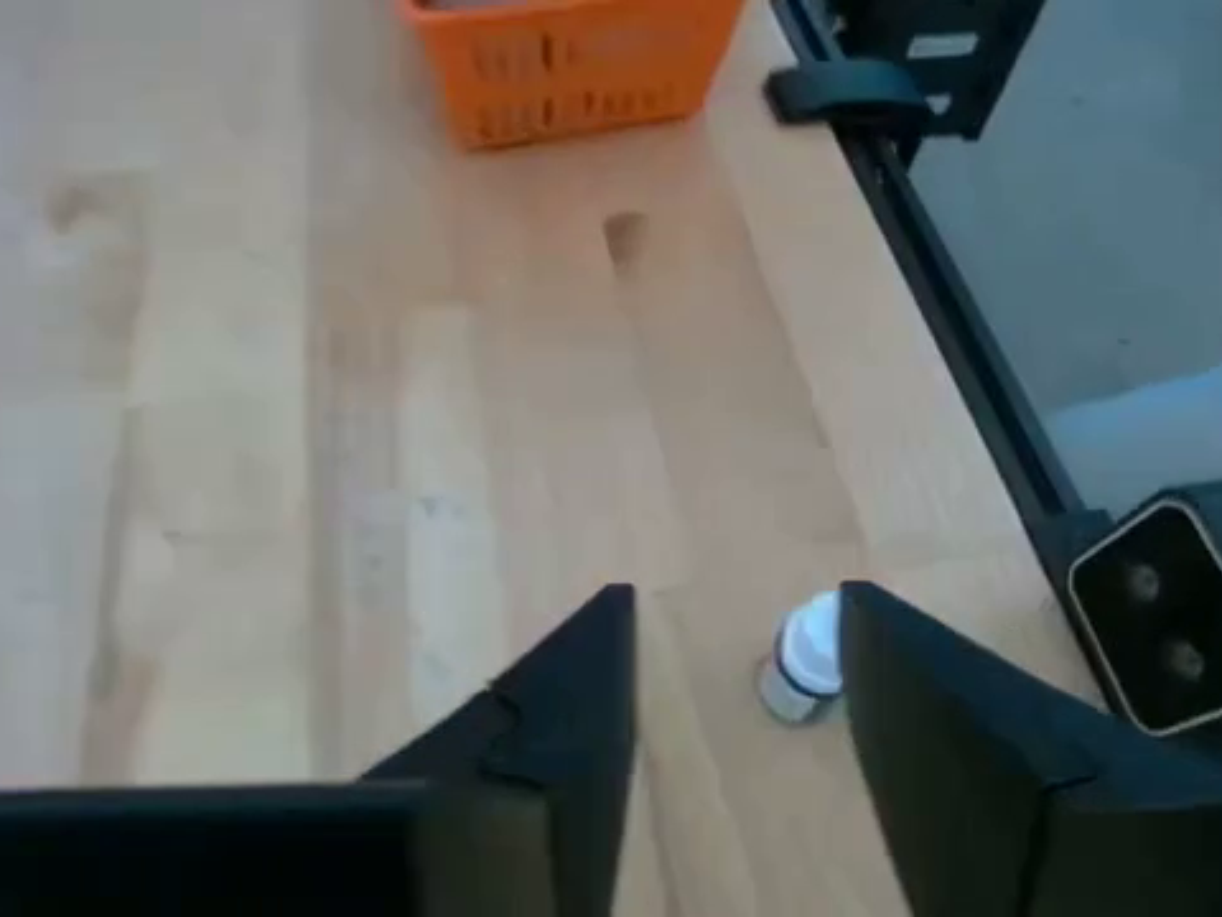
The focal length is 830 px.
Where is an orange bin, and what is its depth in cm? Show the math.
Location: (556, 67)
Endpoints: (434, 73), (714, 73)
Span in the image = 714 - 434 = 280 px
Real span ≈ 9.4 cm
Distance = focal length × real span / span in the image = 830 × 9.4 / 280 = 27.9 cm
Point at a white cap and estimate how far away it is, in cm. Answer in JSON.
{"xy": [810, 661], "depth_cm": 16.6}
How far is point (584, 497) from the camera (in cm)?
21.8
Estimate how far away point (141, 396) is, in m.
0.226
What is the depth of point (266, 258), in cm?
25.4
